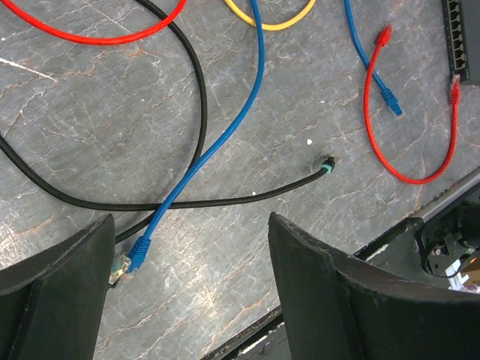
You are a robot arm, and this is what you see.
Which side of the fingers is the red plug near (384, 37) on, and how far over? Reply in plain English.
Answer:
Something like 25.2 centimeters to the right.
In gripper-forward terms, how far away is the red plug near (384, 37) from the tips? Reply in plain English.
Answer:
33.6 centimeters ahead.
